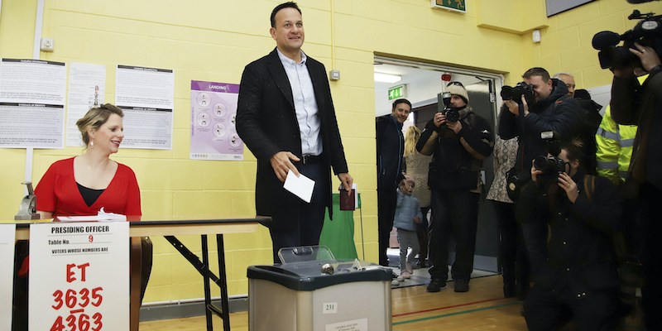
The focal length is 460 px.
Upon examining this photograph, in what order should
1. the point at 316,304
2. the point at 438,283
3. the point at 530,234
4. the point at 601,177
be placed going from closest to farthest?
the point at 316,304, the point at 601,177, the point at 530,234, the point at 438,283

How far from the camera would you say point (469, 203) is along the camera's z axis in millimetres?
3297

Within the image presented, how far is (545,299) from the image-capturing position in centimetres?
212

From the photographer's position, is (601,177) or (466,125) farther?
(466,125)

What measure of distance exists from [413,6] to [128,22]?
210cm

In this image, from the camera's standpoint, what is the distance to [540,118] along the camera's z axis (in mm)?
2496

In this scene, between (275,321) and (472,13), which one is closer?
(275,321)

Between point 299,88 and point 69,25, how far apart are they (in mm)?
1562

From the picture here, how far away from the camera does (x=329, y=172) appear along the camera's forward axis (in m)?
1.81

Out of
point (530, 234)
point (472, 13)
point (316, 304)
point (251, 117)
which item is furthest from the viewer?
point (472, 13)

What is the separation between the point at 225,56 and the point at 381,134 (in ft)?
5.05

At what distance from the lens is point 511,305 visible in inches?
111

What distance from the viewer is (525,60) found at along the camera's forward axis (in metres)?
4.09

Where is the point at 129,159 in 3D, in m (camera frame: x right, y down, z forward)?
(-1.16, -0.04, 2.62)

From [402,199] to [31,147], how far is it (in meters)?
2.75

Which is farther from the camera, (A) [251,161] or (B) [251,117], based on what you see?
(A) [251,161]

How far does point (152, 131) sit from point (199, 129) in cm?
27

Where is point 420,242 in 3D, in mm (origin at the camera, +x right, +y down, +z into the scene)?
(850, 732, 4309)

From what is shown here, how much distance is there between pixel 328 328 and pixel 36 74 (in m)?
2.17

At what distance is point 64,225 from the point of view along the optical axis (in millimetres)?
1230

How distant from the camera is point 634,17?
1667 millimetres

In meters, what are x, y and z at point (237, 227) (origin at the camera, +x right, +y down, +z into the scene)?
(-0.30, 0.20, 1.46)

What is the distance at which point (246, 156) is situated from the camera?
2908mm
